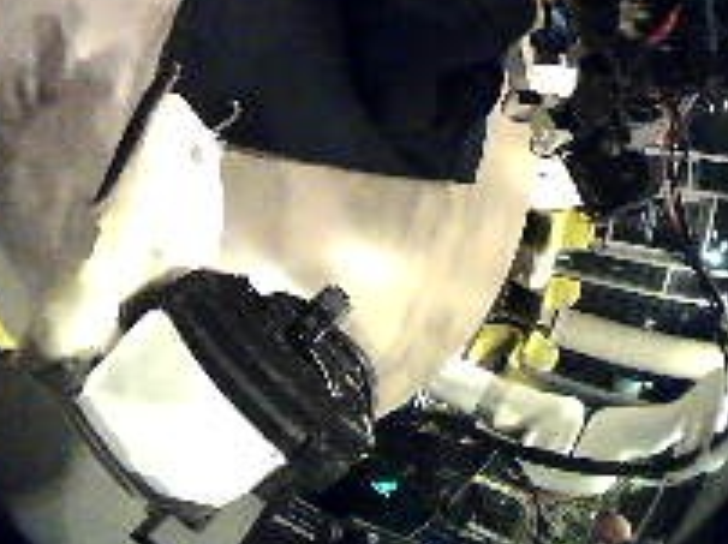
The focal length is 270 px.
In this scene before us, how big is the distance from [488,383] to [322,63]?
0.586 meters

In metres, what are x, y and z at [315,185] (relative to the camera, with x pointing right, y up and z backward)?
(-0.037, 0.063, -0.194)

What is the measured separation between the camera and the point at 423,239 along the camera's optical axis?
0.312 meters

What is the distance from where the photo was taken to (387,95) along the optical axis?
17.9cm

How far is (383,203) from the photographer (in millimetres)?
249

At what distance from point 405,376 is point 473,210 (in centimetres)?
25.5

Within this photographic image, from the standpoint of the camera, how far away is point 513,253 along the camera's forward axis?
1.878 ft

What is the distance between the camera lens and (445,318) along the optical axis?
41.6 centimetres

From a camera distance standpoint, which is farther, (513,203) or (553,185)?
(553,185)

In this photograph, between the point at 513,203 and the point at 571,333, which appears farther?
the point at 571,333

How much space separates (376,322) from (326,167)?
17.6 cm

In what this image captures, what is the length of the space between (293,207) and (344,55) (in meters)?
0.120

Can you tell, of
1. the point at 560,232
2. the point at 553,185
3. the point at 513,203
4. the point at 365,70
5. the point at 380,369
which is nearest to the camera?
the point at 365,70

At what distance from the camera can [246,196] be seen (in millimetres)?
163

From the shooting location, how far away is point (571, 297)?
115.71 inches

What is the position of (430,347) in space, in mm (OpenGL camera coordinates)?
(97, -115, -413)

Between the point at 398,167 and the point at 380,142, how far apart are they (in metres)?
0.034

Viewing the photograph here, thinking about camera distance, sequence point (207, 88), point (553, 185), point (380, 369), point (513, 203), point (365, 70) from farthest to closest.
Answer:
1. point (553, 185)
2. point (513, 203)
3. point (380, 369)
4. point (365, 70)
5. point (207, 88)

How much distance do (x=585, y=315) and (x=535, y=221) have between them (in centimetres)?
180.8

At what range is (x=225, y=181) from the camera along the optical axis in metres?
0.150

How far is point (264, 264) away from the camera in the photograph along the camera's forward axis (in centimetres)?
19.1

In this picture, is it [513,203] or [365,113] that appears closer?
[365,113]

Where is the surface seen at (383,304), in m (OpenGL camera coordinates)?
(0.021, -0.035, -0.300)
